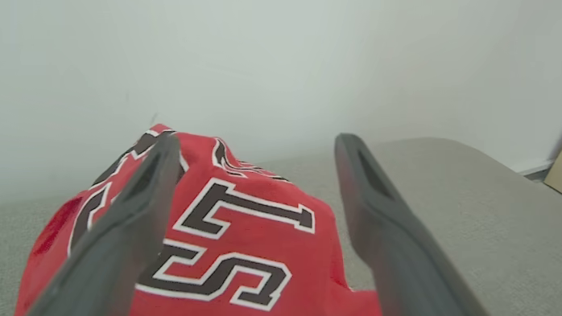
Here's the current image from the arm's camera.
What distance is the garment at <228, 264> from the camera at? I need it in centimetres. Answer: It's about 17.8 centimetres away.
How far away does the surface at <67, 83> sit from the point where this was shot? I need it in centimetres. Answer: I'd estimate 41.3 centimetres.
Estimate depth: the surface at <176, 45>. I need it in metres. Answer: It's about 0.461 metres away.
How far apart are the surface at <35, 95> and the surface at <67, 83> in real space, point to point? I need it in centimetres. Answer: Looks like 3.6 centimetres.
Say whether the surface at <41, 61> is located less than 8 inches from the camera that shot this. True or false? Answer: False.
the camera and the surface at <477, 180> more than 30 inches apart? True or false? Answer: False.
